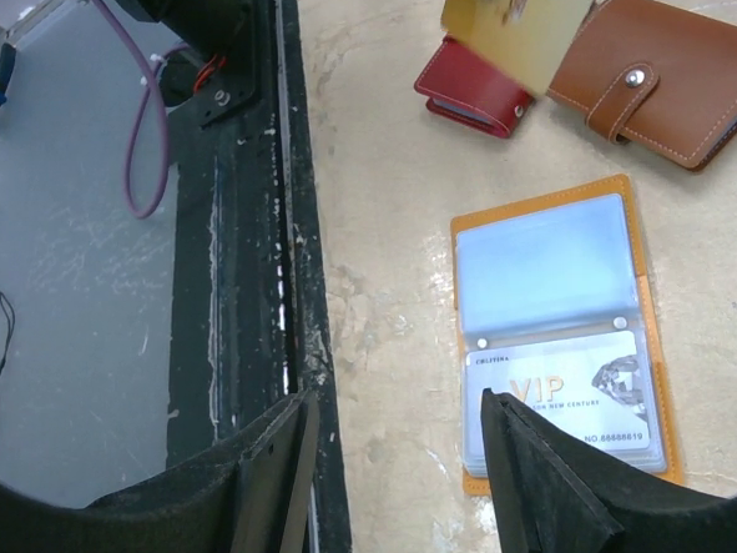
For this image, determine the depth of the whitish VIP card located at [561, 393]. Report lengths in cm. No need to be exact. Format: JSON
Answer: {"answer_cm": 25}
For this image, determine the depth of the point at [266, 202]. Report lengths in cm. No need to be exact. Format: JSON
Answer: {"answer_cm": 43}
For this image, determine the depth of the point at [656, 107]. Report lengths in cm. No need to be exact. Format: JSON
Answer: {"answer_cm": 26}
